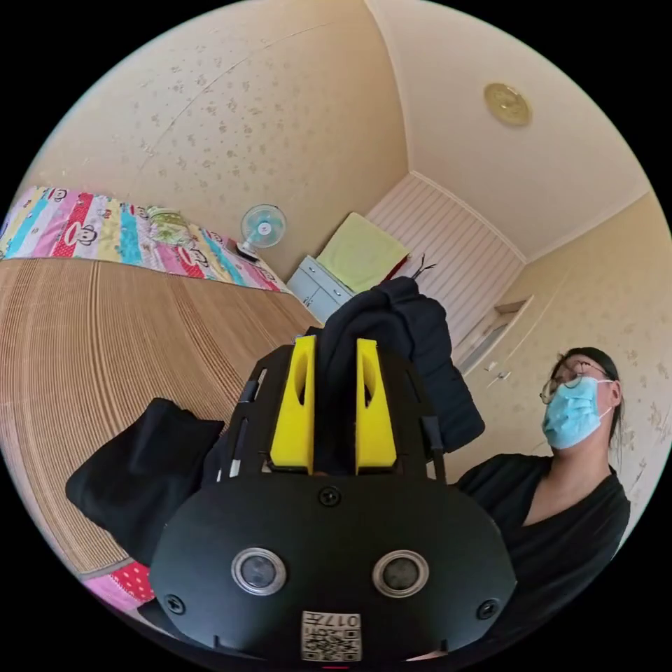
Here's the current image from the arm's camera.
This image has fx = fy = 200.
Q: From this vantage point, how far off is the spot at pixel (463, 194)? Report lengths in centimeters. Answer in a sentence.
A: The distance from the camera to the spot at pixel (463, 194) is 201.0 cm.
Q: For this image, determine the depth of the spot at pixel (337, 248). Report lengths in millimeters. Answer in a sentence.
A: The spot at pixel (337, 248) sits 2340 mm from the camera.
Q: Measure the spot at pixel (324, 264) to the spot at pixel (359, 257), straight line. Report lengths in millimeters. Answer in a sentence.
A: The segment joining the spot at pixel (324, 264) and the spot at pixel (359, 257) has a length of 456 mm.
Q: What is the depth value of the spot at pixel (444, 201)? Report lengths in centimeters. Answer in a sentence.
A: The camera is separated from the spot at pixel (444, 201) by 217.8 cm.
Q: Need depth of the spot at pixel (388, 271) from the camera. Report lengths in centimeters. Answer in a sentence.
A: Along the camera's viewing axis, the spot at pixel (388, 271) is 222.6 cm out.
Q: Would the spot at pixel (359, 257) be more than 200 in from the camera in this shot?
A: no
